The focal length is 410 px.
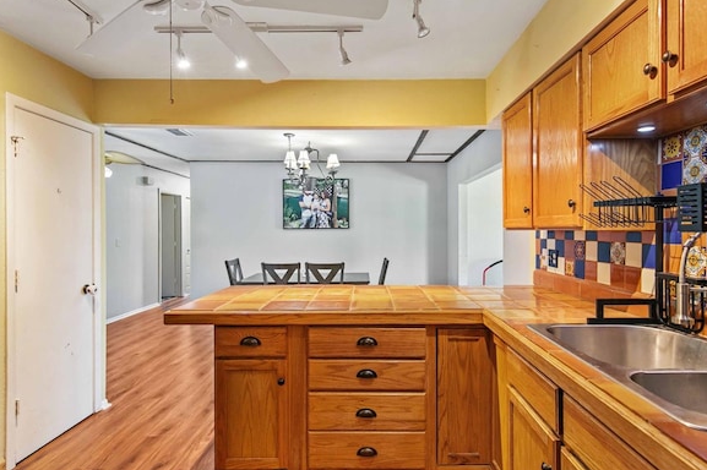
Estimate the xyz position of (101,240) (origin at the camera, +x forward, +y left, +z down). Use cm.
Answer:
(296, 177, 4)

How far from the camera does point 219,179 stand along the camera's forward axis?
6276 mm

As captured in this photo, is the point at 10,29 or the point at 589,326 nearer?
the point at 589,326

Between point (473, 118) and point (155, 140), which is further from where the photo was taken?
point (155, 140)

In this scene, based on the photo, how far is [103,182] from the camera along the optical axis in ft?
9.94

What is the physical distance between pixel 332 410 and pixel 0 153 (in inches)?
85.5

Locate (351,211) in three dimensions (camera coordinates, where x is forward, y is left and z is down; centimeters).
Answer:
(625, 3, -36)

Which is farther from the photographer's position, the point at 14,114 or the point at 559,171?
the point at 14,114

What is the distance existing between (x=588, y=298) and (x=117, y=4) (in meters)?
2.71

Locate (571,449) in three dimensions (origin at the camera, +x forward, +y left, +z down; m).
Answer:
(1.15, -0.62, 0.61)

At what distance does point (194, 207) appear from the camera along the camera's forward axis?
20.5 ft

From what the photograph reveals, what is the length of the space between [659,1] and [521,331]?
3.74 feet

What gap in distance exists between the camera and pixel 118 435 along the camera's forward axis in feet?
8.60

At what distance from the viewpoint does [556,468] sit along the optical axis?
4.02 feet

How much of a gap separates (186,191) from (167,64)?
5.88 m

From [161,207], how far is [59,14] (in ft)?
18.4

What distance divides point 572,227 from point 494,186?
414cm

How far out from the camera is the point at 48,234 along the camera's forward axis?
2.50 m

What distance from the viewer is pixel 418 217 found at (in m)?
6.28

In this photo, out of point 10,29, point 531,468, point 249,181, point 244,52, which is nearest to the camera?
point 531,468

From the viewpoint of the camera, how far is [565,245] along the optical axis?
7.73 ft

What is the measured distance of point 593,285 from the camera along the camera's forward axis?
2.03 metres

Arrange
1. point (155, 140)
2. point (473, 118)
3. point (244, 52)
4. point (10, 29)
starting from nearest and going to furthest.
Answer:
point (244, 52), point (10, 29), point (473, 118), point (155, 140)
